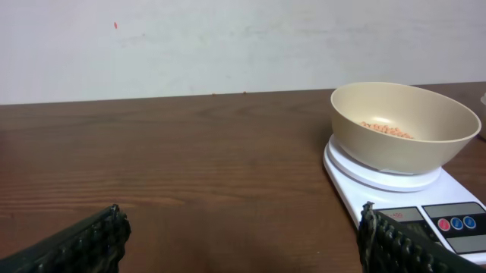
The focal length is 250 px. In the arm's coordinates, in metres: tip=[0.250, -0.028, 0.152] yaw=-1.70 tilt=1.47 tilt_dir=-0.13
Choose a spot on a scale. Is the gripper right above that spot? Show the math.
Scale: pixel (424, 199)
Spot straight below the gripper: below the image
Error right in the image ~ 0.207 m
Error up in the image ~ 0.140 m
Image right, in the arm's axes = (cos(yaw), sin(yaw)) = (cos(-1.70), sin(-1.70)) = (-0.129, -0.992)
Image up, in the arm's axes = (-sin(yaw), cos(yaw)) = (0.992, -0.129)
Move = error right * image right + error up * image up = 0.207 * (-0.129, -0.992) + 0.140 * (0.992, -0.129) = (0.112, -0.223) m
Target = tip + move = (0.250, -0.028) + (0.112, -0.223) = (0.362, -0.251) m
Length of the move = sqrt(0.112**2 + (-0.223)**2) = 0.250 m
Lined up (within 0.02 m)? 0.250 >= 0.02, so no
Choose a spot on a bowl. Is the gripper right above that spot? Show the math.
Bowl: pixel (405, 107)
Spot straight below the gripper: below the image
Error right in the image ~ 0.241 m
Error up in the image ~ 0.273 m
Image right, in the arm's axes = (cos(yaw), sin(yaw)) = (cos(-1.70), sin(-1.70)) = (-0.129, -0.992)
Image up, in the arm's axes = (-sin(yaw), cos(yaw)) = (0.992, -0.129)
Move = error right * image right + error up * image up = 0.241 * (-0.129, -0.992) + 0.273 * (0.992, -0.129) = (0.240, -0.274) m
Target = tip + move = (0.250, -0.028) + (0.240, -0.274) = (0.490, -0.302) m
Length of the move = sqrt(0.240**2 + (-0.274)**2) = 0.364 m
Lined up (within 0.02 m)? 0.364 >= 0.02, so no
